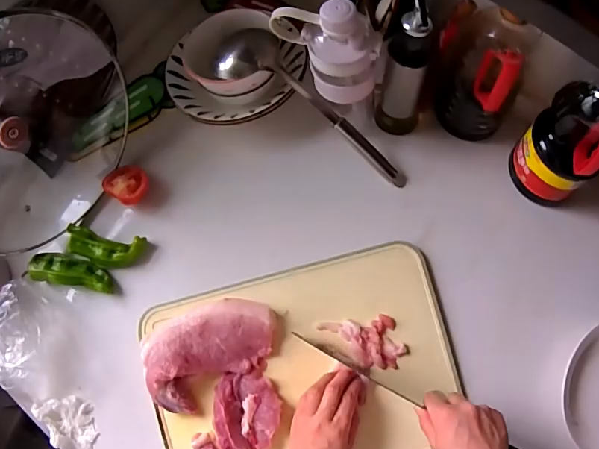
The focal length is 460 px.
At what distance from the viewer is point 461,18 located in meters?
0.49

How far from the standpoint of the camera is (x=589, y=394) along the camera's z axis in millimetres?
505

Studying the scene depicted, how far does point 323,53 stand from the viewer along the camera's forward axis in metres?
0.48

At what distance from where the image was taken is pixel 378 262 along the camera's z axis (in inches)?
22.83

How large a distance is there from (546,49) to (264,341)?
57.5cm

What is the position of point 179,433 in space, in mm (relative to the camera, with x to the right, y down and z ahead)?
(-161, 267, 538)

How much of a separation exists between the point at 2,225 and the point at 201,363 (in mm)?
417

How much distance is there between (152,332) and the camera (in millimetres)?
578

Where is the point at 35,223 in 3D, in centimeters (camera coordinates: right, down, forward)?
(-44.0, -1.4, 67.5)

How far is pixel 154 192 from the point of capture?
2.127ft

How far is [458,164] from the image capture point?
63.6 centimetres

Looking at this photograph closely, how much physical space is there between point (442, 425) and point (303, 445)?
0.17 metres

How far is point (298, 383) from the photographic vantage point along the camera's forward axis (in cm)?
53.8

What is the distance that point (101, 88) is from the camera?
687 millimetres

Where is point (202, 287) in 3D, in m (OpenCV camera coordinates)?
(-0.133, 0.085, 0.618)
